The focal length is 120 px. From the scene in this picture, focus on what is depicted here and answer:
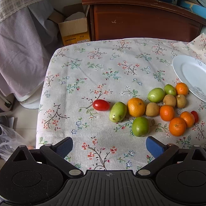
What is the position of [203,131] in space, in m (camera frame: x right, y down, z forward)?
(0.209, 0.056, 0.174)

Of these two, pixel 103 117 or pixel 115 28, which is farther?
pixel 115 28

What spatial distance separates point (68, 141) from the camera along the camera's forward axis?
0.411ft

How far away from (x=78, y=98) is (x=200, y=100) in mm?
288

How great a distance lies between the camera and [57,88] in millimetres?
250

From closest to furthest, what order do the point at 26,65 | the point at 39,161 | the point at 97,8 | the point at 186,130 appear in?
the point at 39,161, the point at 186,130, the point at 97,8, the point at 26,65

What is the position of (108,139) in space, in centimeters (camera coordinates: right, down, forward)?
(0.8, 5.8, 18.4)

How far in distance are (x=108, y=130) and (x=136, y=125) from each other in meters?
0.047

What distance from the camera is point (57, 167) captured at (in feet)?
0.212

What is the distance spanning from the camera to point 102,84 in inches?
10.00

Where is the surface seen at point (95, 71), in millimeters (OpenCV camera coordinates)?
(-18, -77, 281)

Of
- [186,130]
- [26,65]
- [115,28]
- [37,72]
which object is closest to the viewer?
[186,130]

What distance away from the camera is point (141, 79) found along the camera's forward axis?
25.9 cm

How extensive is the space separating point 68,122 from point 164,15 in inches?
17.35

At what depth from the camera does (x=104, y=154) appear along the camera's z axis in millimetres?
170

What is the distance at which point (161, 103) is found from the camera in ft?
0.720

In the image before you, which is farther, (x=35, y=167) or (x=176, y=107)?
(x=176, y=107)

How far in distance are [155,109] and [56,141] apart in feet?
0.586

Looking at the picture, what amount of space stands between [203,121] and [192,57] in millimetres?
288

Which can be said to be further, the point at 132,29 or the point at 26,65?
the point at 26,65

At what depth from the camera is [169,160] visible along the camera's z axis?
2.62 inches

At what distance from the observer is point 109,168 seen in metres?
0.156

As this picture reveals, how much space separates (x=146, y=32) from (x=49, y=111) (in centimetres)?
40.0
